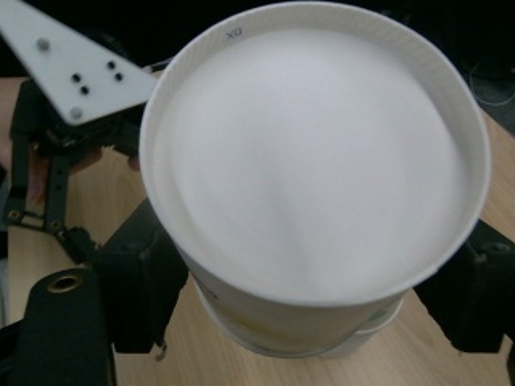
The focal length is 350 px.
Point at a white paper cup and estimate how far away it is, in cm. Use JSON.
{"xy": [316, 153], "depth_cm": 7.6}
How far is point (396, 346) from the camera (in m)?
0.305
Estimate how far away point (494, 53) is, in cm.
144.9
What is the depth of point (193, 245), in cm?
6.7
